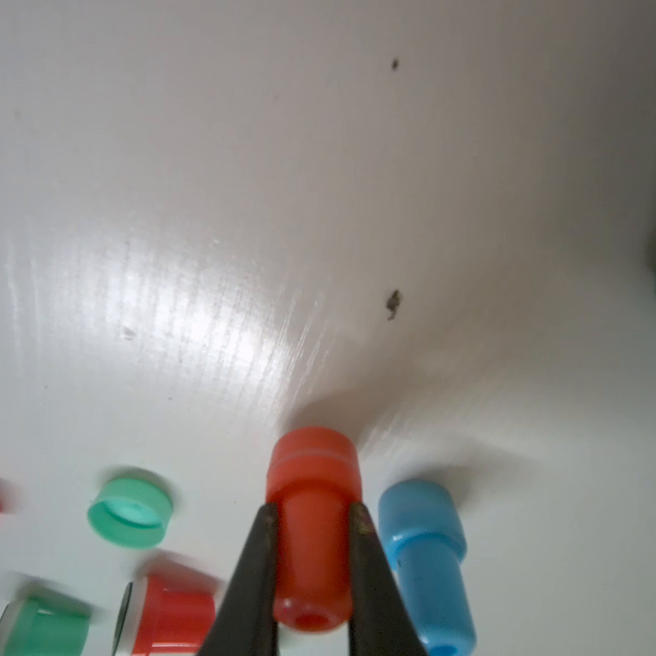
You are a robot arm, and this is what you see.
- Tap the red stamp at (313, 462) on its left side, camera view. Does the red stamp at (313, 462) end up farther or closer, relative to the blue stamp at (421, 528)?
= closer
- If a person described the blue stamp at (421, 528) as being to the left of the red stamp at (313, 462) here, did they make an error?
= yes
